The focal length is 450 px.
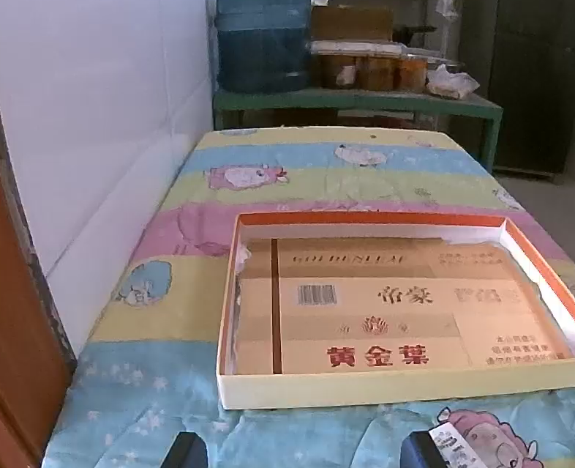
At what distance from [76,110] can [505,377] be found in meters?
0.392

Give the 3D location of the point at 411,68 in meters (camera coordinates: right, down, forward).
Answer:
(0.347, -0.492, 1.212)

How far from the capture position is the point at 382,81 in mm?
1224

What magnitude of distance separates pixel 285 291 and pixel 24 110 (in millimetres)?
254

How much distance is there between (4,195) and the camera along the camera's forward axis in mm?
239

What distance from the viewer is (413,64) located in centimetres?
120.8

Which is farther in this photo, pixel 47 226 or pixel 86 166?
pixel 86 166

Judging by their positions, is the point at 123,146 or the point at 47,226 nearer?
the point at 47,226

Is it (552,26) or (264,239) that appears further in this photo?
(552,26)

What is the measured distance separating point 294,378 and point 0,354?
0.611 ft

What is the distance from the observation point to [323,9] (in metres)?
1.188

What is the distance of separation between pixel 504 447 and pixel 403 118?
186.4cm

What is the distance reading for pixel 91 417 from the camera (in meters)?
0.270

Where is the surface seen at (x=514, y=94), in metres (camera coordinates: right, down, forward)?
(1.120, -0.759, 2.003)

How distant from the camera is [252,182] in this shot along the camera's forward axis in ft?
2.077

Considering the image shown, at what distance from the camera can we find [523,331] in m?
0.343

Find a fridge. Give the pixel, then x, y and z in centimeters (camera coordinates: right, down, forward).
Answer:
(531, 39), at (117.1, -102.9, 185.9)

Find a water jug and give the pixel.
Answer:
[264, 25]

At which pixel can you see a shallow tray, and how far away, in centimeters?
(414, 389), 27.5 centimeters

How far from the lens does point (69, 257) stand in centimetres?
32.6
